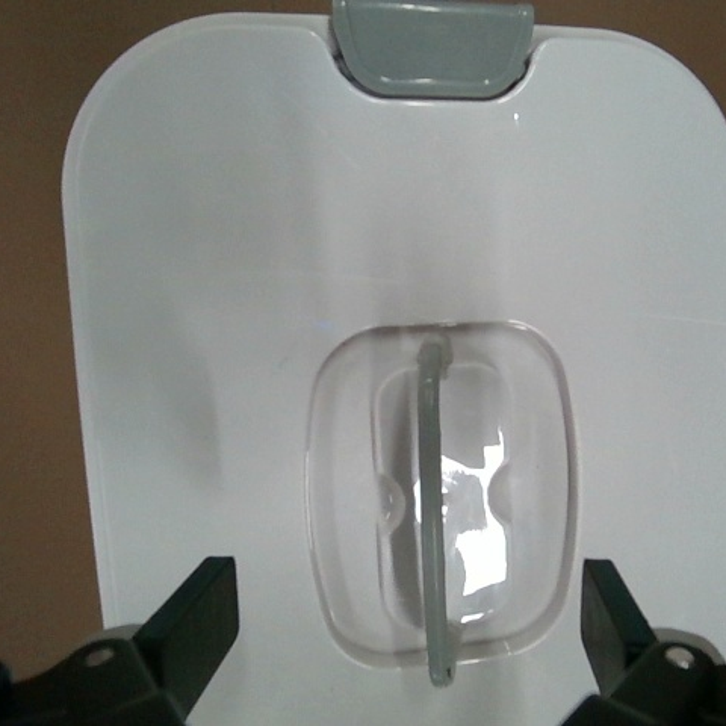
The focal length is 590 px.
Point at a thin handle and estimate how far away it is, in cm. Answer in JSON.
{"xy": [436, 348], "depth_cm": 20.1}
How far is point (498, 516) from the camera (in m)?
0.216
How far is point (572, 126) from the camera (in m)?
0.198
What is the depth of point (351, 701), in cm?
21.4
